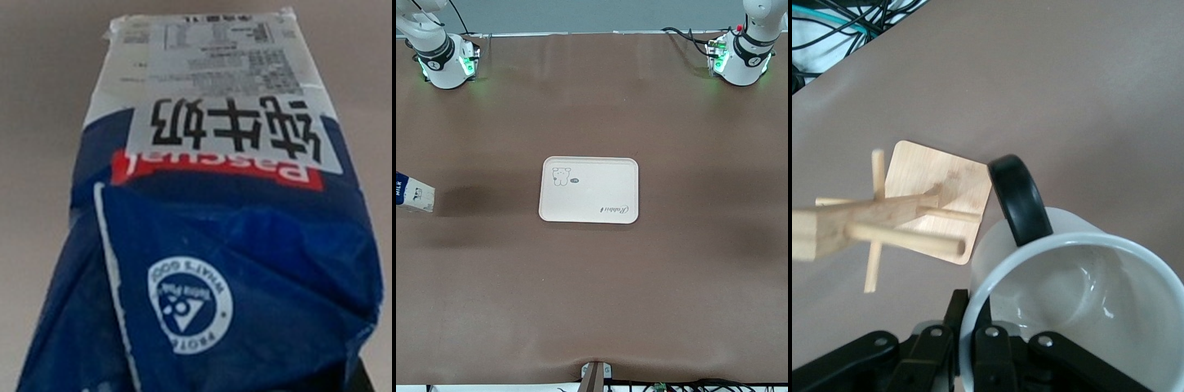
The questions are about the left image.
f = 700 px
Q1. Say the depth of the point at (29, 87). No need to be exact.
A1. Depth: 41 centimetres.

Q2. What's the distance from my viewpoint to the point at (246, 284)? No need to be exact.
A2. Approximately 13 centimetres.

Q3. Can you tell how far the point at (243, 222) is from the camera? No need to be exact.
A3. Maybe 14 centimetres.

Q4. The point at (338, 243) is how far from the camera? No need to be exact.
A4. 13 centimetres from the camera.

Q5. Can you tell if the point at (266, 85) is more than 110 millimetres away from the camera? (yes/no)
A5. Yes

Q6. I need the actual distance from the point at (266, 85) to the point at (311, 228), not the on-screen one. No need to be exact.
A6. Roughly 8 centimetres in a straight line.

